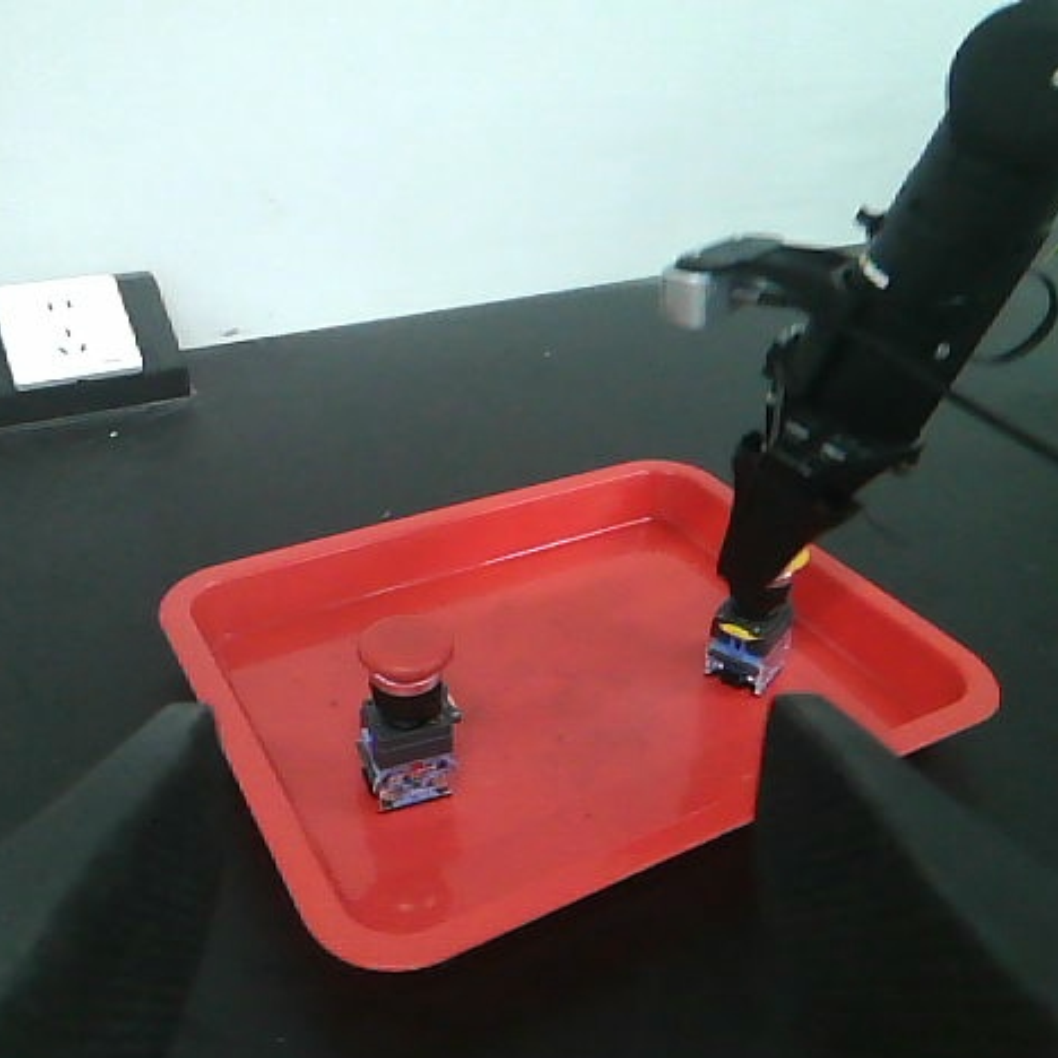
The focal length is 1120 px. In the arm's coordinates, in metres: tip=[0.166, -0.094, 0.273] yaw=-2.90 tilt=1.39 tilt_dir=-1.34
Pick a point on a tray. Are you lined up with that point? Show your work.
Tray: at (609, 758)
Going straight down, the gripper lands: below the image
Offset right in the image ≈ 0.067 m
Offset up in the image ≈ 0.270 m
Image right, in the arm's axes = (cos(yaw), sin(yaw)) = (cos(-2.90), sin(-2.90)) = (-0.971, -0.239)
Image up, in the arm's axes = (-sin(yaw), cos(yaw)) = (0.239, -0.971)
Move = offset right × image right + offset up × image up = 0.067 × (-0.971, -0.239) + 0.270 × (0.239, -0.971) = (-0.001, -0.278) m
Target = tip + move = (0.166, -0.094) + (-0.001, -0.278) = (0.165, -0.372) m
Distance to move = √((-0.001)² + (-0.278)²) = 0.278 m
Lined up (within 0.02 m)? 0.278 ≥ 0.02, so no
